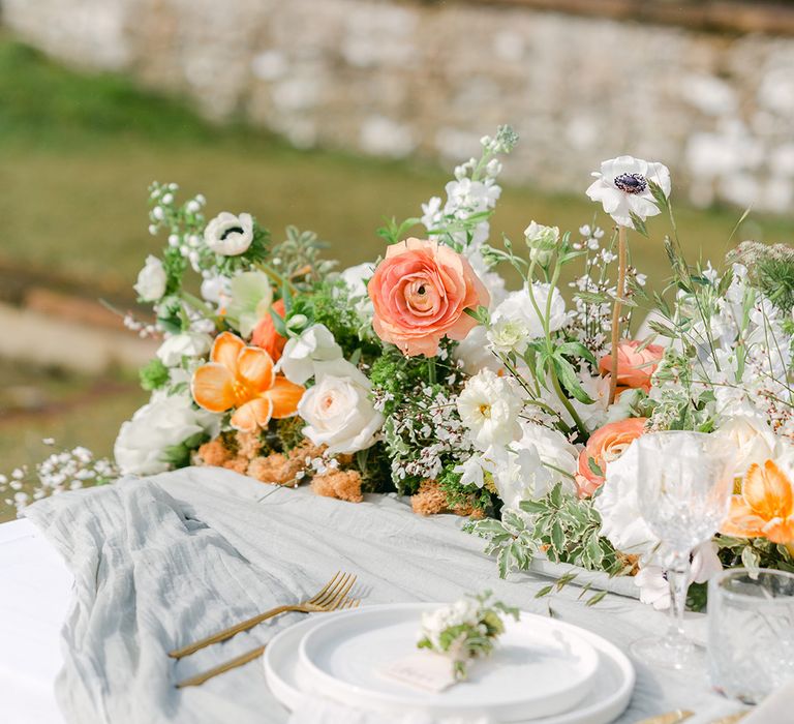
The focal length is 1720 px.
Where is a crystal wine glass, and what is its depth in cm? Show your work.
Position in the image: (681, 521)
Opposite edges: (669, 666), (688, 432)
Apparent span = sqrt((688 - 669)^2 + (666 - 432)^2) = 235 px
Physical span: about 17.9 cm
Distance from the camera = focal length * physical span / apparent span = 1720 * 17.9 / 235 = 131.0 cm
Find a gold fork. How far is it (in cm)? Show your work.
Position in the image: (307, 606)
Opposite edges: (171, 656), (355, 581)
Apparent span = sqrt((355 - 171)^2 + (656 - 581)^2) = 199 px
Physical span: about 16.8 cm
Distance from the camera = focal length * physical span / apparent span = 1720 * 16.8 / 199 = 145.2 cm
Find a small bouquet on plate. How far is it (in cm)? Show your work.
Position in the image: (465, 630)
Opposite edges: (418, 647), (517, 608)
Apparent span = sqrt((517 - 418)^2 + (647 - 608)^2) = 106 px
Physical span: about 7.8 cm
Distance from the camera = focal length * physical span / apparent span = 1720 * 7.8 / 106 = 126.6 cm
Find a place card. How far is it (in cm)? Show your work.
Position in the image: (421, 671)
Opposite edges: (382, 668), (454, 674)
Apparent span = sqrt((454 - 382)^2 + (674 - 668)^2) = 72 px
Physical span: about 5.3 cm
Distance from the camera = focal length * physical span / apparent span = 1720 * 5.3 / 72 = 126.6 cm
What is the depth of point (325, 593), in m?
1.47
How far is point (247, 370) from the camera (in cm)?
187.1
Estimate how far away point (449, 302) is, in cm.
163.5
